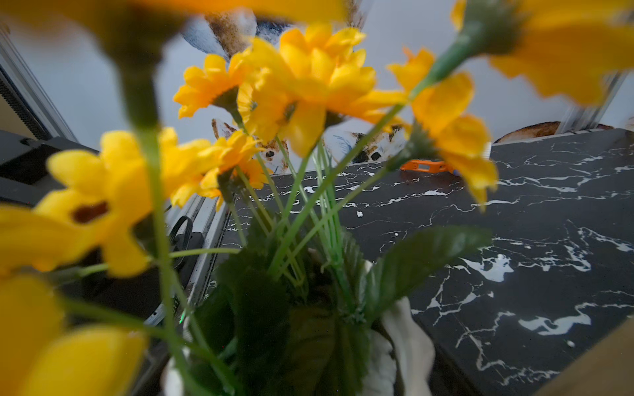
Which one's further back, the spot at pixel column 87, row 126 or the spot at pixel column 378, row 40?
Probably the spot at pixel column 87, row 126.
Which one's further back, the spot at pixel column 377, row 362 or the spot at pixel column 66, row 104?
Probably the spot at pixel column 66, row 104.
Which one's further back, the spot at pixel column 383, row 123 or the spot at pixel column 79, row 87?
Probably the spot at pixel column 79, row 87.
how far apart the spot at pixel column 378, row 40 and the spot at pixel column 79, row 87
~52.7cm
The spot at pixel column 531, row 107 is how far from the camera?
Estimated at 44.5cm.
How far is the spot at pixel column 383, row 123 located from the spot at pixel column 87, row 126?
About 58.1cm, straight-line.
